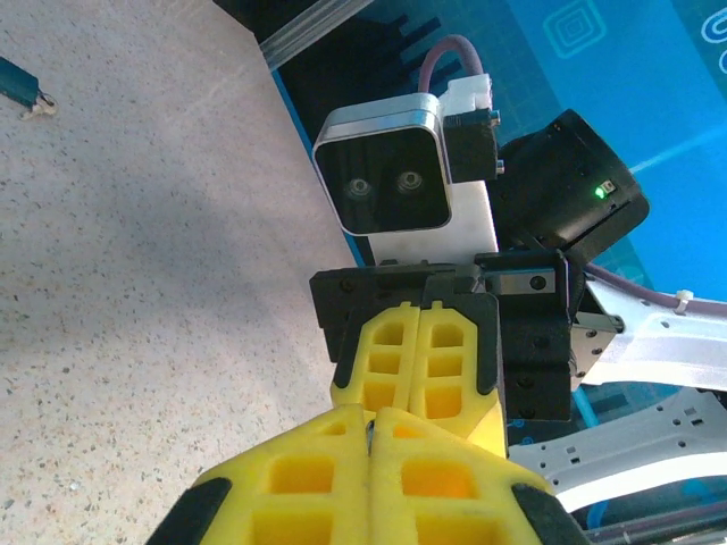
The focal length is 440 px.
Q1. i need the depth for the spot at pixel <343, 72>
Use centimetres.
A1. 82.6

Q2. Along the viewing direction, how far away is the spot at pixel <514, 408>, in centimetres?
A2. 18.0

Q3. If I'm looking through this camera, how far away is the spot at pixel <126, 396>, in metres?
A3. 0.276

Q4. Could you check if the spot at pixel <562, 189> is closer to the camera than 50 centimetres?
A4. Yes.

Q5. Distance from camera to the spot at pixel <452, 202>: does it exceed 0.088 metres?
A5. Yes.

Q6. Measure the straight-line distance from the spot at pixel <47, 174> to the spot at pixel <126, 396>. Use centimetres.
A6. 15.9

